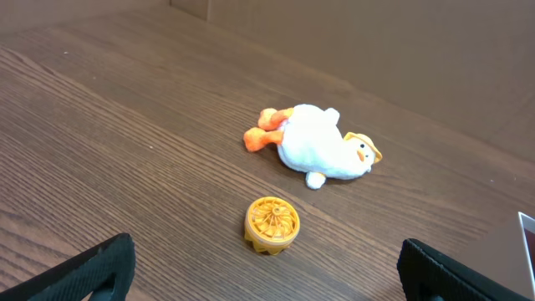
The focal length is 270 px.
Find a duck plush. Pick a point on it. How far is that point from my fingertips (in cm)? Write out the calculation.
Where the fingertips would meet: at (265, 247), depth ~ 9.5 cm
Duck plush: at (323, 155), depth ~ 31.0 cm
Forward = object depth - fingertip depth = 31.0 - 9.5 = 21.5 cm
Right of the fingertips ~ 6.4 cm
Down from the fingertips ~ -3.0 cm
Straight-line distance = sqrt(forward**2 + right**2 + down**2) = sqrt(21.5**2 + 6.4**2 + (-3.0)**2) = 22.6 cm
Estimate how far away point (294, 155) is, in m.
0.314
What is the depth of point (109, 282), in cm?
8.1
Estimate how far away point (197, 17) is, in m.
0.652
